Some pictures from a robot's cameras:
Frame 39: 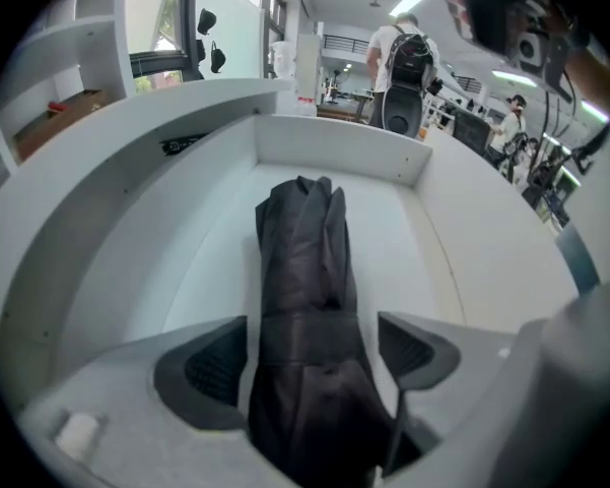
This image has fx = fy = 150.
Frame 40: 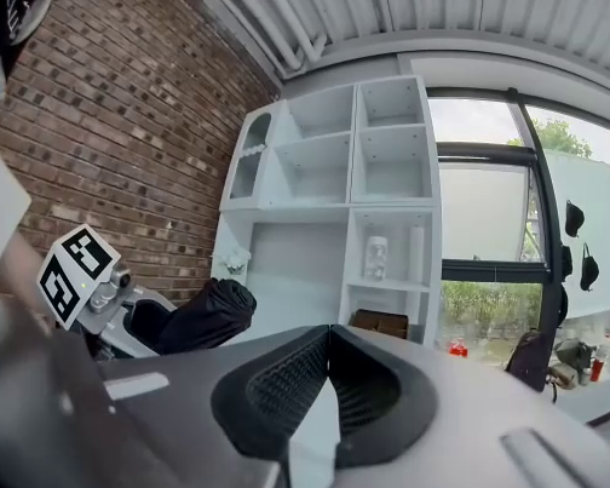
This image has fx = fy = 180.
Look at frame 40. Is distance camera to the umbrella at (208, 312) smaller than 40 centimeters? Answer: yep
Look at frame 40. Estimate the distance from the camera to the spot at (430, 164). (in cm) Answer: 47.4 centimeters
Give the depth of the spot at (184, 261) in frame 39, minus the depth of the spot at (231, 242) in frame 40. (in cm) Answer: -86.5 centimeters
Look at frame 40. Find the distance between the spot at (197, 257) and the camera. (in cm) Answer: 95.7 centimeters
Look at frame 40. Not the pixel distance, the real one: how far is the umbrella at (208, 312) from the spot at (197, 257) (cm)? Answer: 93.5 centimeters
